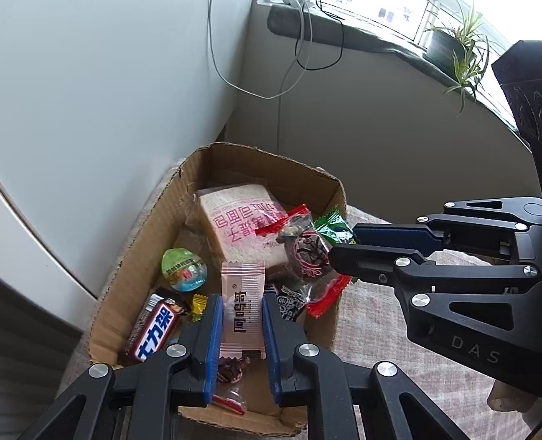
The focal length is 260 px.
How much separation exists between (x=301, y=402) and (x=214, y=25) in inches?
17.61

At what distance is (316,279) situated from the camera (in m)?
0.193

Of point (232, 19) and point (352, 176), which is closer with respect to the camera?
point (232, 19)

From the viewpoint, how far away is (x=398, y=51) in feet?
1.497

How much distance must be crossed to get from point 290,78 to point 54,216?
605 millimetres

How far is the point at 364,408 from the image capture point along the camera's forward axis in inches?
2.47

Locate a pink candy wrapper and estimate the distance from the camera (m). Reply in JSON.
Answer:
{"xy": [241, 299], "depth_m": 0.114}

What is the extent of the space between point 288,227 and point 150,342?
149mm

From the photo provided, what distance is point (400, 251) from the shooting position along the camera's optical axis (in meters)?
0.111

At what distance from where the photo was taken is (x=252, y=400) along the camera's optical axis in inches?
7.14

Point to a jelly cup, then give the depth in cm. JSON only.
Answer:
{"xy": [184, 269], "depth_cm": 22.1}

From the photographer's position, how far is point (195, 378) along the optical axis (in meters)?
0.065

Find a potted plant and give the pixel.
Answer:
(456,41)

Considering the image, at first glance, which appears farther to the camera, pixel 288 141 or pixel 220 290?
pixel 288 141

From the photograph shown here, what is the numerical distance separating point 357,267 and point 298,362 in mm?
66

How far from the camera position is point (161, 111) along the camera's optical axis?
268 mm

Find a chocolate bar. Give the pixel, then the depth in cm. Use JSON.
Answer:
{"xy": [155, 329], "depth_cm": 18.1}

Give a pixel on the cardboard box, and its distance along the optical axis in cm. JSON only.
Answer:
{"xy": [163, 216], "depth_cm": 22.6}

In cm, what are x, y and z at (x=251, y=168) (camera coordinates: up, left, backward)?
(6.1, 2.2, -30.2)

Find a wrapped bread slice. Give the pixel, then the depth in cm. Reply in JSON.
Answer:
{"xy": [239, 220], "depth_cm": 23.2}

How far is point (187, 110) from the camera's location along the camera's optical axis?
1.140ft

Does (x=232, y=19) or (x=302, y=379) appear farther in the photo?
(x=232, y=19)

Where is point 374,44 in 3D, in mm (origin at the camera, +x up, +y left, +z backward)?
(413, -255, -468)
